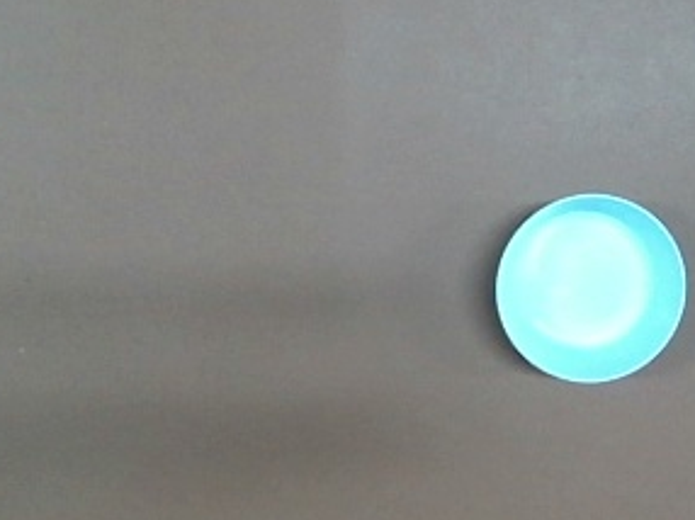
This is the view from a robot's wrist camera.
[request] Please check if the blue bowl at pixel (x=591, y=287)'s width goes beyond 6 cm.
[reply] Yep
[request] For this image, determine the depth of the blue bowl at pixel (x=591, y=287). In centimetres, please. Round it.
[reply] About 62 cm from the camera.
